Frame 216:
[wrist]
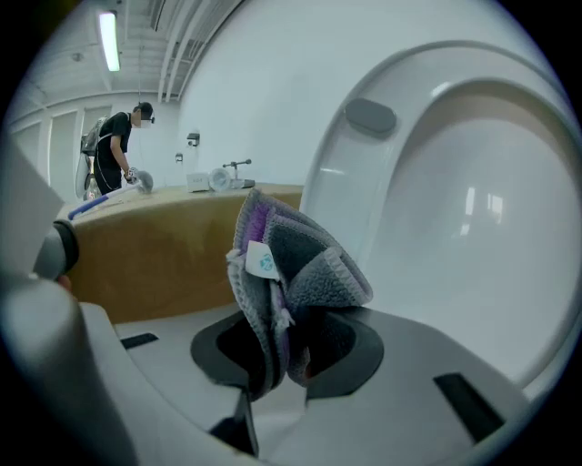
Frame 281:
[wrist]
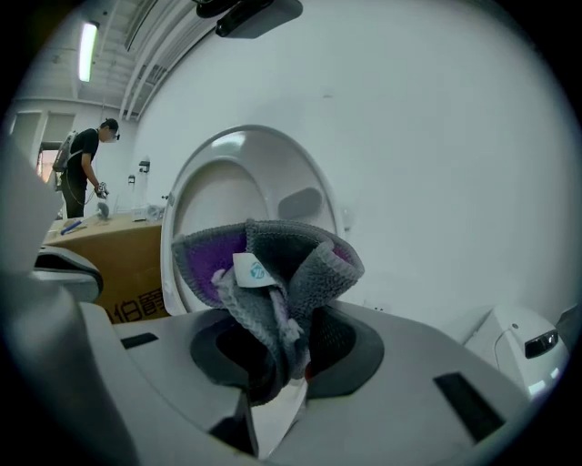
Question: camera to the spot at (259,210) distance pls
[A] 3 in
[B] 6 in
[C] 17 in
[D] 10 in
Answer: B

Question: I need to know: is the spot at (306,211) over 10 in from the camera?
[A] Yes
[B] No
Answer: B

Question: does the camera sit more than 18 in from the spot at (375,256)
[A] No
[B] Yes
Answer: A

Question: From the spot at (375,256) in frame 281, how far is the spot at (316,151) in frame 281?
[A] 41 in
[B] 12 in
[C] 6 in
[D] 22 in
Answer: B

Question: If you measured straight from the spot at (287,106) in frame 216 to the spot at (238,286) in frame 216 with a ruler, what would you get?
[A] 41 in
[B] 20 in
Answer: B

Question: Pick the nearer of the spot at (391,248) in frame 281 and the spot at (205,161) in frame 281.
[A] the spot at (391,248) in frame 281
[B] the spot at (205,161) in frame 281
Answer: B

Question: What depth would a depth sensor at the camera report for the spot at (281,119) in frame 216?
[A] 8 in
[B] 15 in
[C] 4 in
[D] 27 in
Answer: B

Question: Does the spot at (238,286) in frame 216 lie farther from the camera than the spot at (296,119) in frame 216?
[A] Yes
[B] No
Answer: B

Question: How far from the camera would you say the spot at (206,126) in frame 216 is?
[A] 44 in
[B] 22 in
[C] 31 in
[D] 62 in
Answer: C

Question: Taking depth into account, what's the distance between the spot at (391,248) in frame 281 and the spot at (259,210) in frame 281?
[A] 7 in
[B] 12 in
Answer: B

